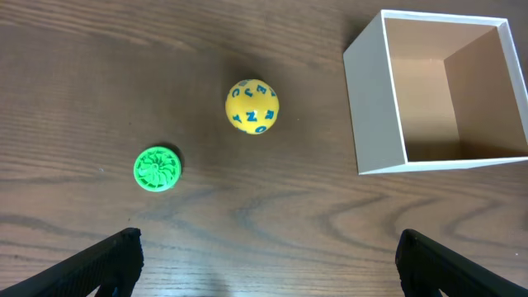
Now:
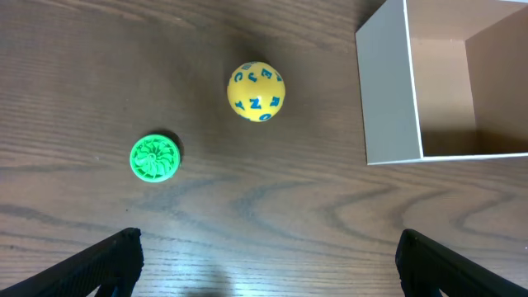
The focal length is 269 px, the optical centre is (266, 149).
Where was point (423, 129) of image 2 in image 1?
[408, 139]
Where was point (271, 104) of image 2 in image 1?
[266, 117]
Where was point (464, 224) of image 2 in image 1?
[455, 231]
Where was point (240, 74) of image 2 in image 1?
[237, 90]
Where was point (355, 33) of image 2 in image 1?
[342, 54]
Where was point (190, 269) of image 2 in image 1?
[189, 277]
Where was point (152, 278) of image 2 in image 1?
[152, 287]
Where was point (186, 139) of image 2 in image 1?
[186, 151]
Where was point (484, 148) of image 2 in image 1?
[468, 158]
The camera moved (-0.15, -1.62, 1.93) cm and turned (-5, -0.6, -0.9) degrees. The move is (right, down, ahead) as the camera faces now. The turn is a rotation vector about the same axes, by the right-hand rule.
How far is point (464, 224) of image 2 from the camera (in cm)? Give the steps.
In image 1: (455, 231)
Lens distortion: small
Without the rotation = (455, 231) rotated by (5, 0.6, 0.9) degrees = (454, 209)
Disparity in y = 209 - 224 = -15 px
Pixels from centre = 209 - 149 = 60 px
Depth = (focal length · move down - pixels from centre · move ahead) / disparity = (269 · (-1.62) - 60 · 1.93) / (-15) = (-435.78 - 115.8) / (-15) = -551.58 / (-15) = 36.8 cm
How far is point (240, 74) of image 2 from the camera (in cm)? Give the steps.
In image 1: (237, 90)
Lens distortion: small
Without the rotation = (237, 90) rotated by (5, 0.6, 0.9) degrees = (240, 64)
Disparity in y = 64 - 74 = -10 px
Pixels from centre = 64 - 149 = -85 px
Depth = (focal length · move down - pixels from centre · move ahead) / disparity = (269 · (-1.62) - (-85) · 1.93) / (-10) = (-435.78 - (-164.05)) / (-10) = -271.73 / (-10) = 27.2 cm
